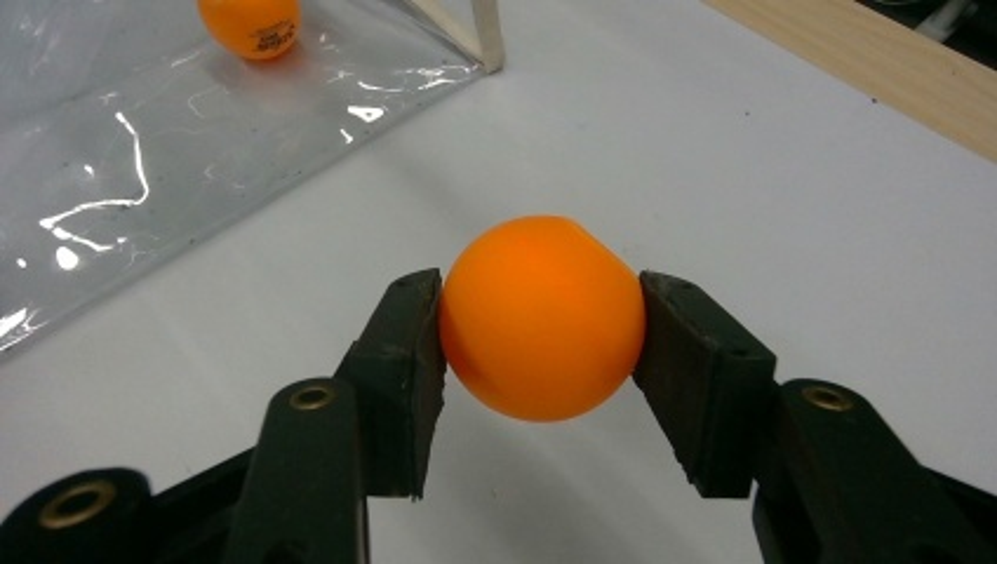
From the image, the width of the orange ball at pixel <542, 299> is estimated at 3.3 centimetres.
